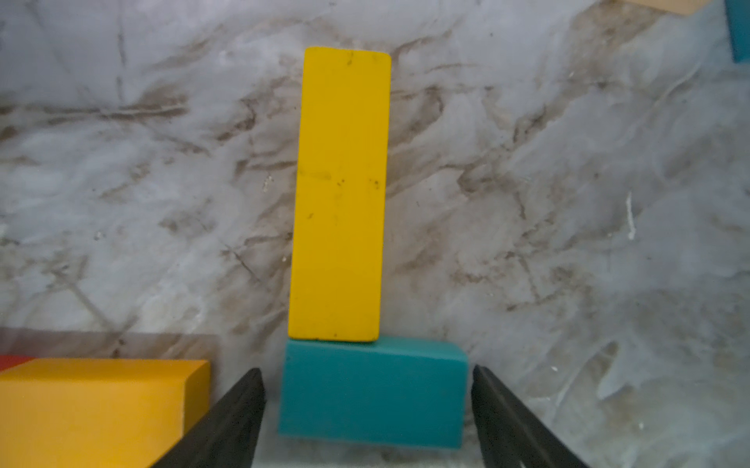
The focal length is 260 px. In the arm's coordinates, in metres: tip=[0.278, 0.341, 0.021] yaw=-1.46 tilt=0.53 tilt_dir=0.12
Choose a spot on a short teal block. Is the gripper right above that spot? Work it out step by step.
Short teal block: at (373, 394)
Going straight down, the gripper lands at: (371, 382)
Gap right in the image ≈ 0.001 m
Gap up in the image ≈ 0.001 m
Image right, in the arm's axes = (cos(yaw), sin(yaw)) = (cos(-1.46), sin(-1.46)) = (0.111, -0.994)
Image up, in the arm's axes = (-sin(yaw), cos(yaw)) = (0.994, 0.111)
Move = gap right × image right + gap up × image up = 0.001 × (0.111, -0.994) + 0.001 × (0.994, 0.111) = (0.001, -0.001) m
Goal = tip + move = (0.278, 0.341) + (0.001, -0.001) = (0.279, 0.340) m
Distance to move = √(0.001² + (-0.001)²) = 0.001 m
Lined up (within 0.02 m)? 0.001 < 0.02, so yes
